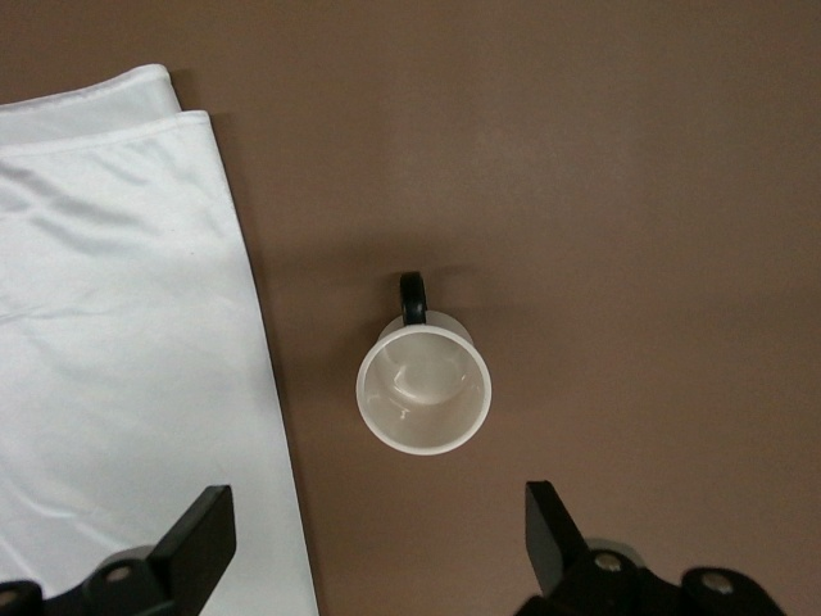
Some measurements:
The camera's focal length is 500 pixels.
Operator: Does a band rising from the image's bottom edge touch the black handle before it touches the cup?
Robot: no
Operator: If this picture were rotated 90 degrees clockwise, which of the black handle or the cup would be further left?
Robot: the cup
